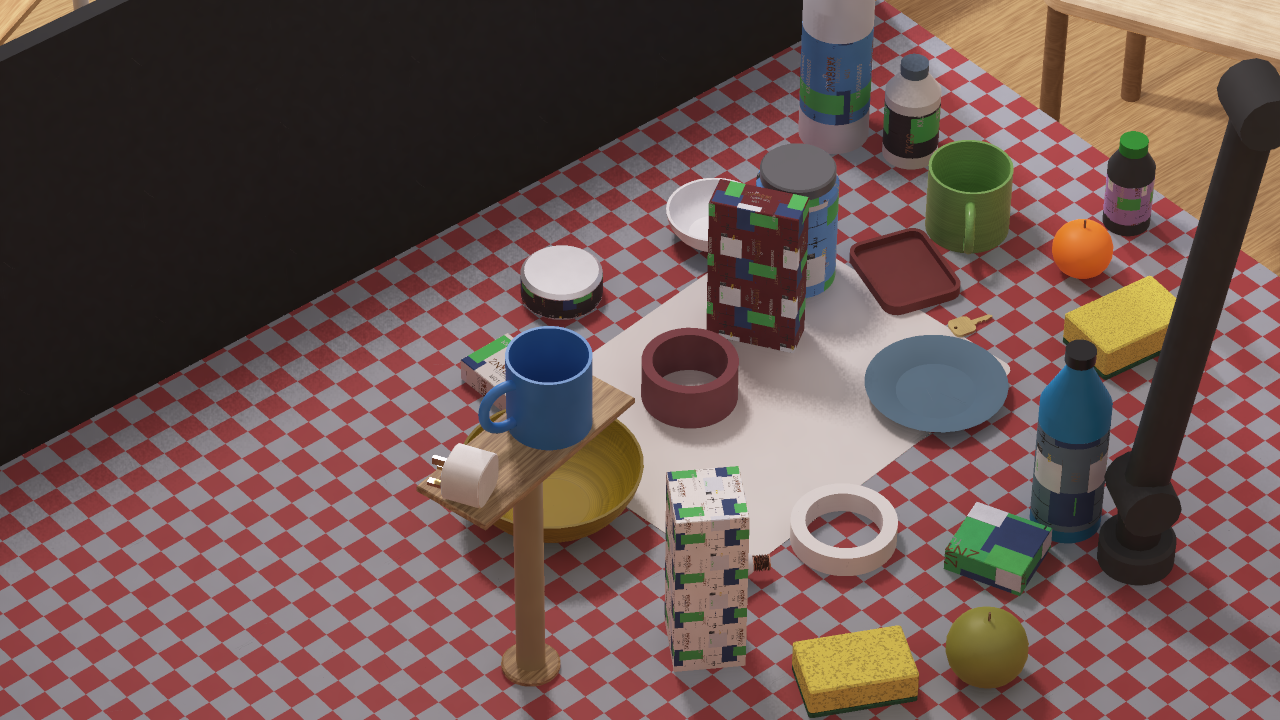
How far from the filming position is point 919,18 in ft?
21.037

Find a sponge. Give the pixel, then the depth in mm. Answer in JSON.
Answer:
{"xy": [855, 671], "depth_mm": 4171}

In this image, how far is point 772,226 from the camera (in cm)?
444.5

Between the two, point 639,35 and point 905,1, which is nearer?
point 639,35

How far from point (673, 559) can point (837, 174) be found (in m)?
0.591

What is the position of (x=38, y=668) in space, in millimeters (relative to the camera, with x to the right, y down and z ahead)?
(-569, 292, 4220)

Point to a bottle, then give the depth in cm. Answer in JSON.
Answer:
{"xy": [1072, 448], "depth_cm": 426.4}

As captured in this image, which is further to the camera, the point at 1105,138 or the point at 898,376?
the point at 1105,138

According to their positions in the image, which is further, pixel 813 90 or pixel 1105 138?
pixel 1105 138

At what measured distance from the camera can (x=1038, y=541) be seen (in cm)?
431.1

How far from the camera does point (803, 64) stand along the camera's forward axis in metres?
4.735

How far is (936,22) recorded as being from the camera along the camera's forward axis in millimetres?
6405

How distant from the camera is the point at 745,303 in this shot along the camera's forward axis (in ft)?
14.844

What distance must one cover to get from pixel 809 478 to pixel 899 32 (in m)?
0.724

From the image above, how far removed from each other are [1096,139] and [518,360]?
91.69 inches

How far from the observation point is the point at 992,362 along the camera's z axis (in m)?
4.520

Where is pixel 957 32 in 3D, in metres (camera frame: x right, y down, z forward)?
(0.455, -0.469, 6.388)

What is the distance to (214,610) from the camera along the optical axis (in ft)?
14.033

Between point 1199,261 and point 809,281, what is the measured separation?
2.042ft
